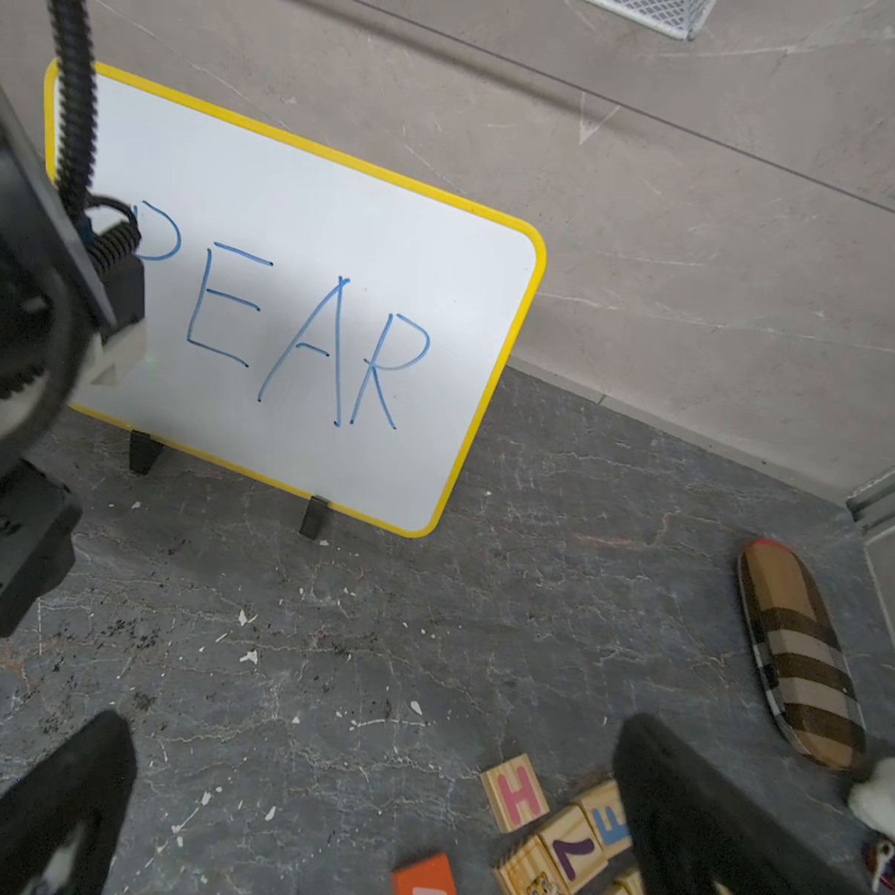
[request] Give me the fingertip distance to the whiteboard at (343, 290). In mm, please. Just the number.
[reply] 253
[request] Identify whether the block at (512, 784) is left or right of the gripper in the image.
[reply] right
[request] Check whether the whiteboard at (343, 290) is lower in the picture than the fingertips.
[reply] no
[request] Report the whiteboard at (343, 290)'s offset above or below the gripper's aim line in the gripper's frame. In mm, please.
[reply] up: 32
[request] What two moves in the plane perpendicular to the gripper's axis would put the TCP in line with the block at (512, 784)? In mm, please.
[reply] right: 75 and down: 215
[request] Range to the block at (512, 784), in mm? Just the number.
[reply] 301
